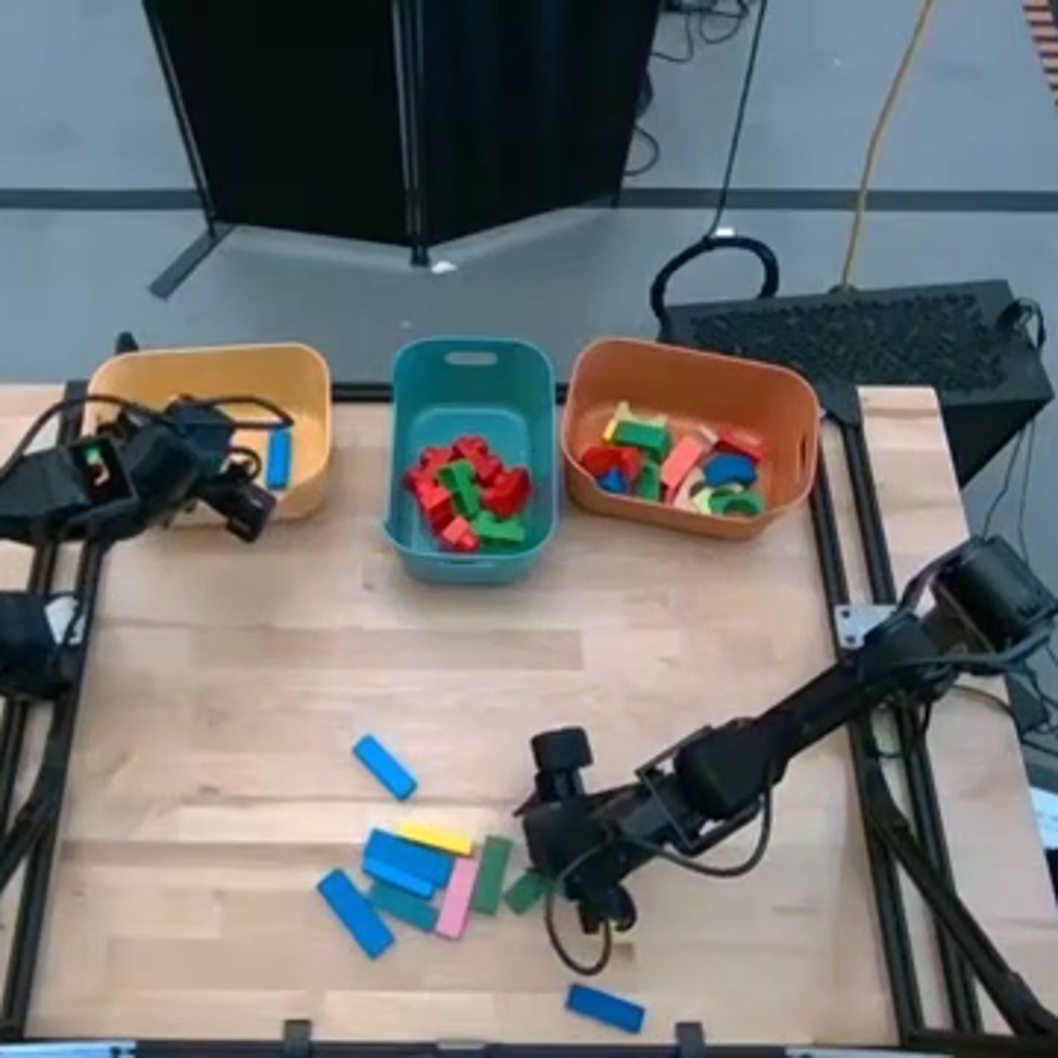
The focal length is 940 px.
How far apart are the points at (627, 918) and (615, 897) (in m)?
0.022
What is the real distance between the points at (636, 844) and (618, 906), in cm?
15.3
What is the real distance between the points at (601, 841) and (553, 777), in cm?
14.2
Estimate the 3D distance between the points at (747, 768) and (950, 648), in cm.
20.3
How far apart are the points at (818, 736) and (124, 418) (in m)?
0.683
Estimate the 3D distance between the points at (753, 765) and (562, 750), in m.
0.203
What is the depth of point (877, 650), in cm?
66.4
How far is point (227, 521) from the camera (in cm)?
91.8
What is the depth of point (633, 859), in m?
0.729
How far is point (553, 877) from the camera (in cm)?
80.8
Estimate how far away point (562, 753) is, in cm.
88.1
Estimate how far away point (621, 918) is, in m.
0.850
